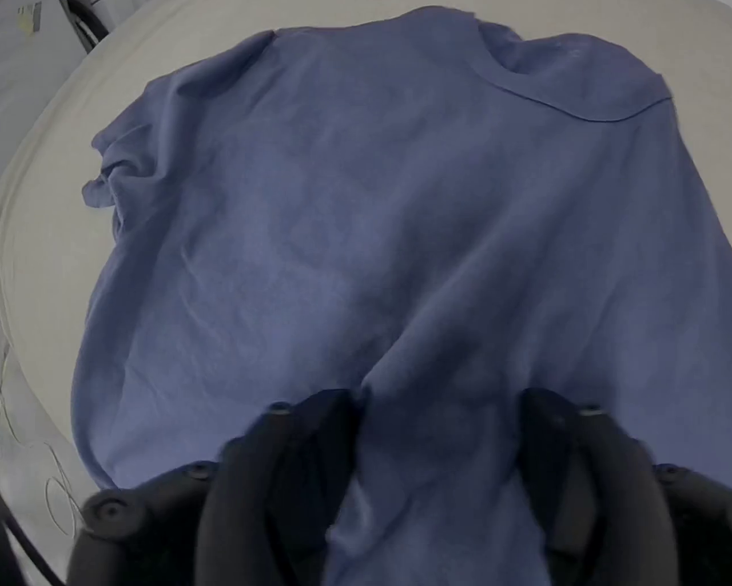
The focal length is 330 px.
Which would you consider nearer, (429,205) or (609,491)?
(609,491)

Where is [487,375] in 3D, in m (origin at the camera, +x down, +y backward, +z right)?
(0.038, -0.135, 0.052)

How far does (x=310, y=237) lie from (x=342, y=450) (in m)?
0.103

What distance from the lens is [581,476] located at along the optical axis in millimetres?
70

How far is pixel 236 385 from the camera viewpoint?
0.507ft

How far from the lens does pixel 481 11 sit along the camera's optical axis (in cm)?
18.6

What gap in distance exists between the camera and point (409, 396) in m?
0.134

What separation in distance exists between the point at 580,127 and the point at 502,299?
123 millimetres

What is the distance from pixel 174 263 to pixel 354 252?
0.095m

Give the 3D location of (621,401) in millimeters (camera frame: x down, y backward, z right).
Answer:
(57, -116, 117)

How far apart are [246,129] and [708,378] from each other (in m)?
0.307

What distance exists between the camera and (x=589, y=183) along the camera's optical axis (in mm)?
140

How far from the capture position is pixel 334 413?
0.121 m

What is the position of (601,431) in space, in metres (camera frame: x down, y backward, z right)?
(0.047, -0.078, 0.070)

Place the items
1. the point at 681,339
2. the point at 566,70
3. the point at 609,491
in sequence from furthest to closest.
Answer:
the point at 566,70 → the point at 681,339 → the point at 609,491

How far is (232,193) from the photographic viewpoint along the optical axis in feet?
0.618

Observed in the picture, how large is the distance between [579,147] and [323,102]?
15.8 centimetres

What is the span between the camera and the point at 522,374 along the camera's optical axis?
132 millimetres

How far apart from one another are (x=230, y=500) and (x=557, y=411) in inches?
4.24

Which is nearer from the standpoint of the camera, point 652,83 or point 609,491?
point 609,491

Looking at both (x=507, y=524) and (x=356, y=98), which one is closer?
(x=507, y=524)

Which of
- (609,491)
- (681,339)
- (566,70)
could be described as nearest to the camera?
(609,491)

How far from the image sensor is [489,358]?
0.445ft
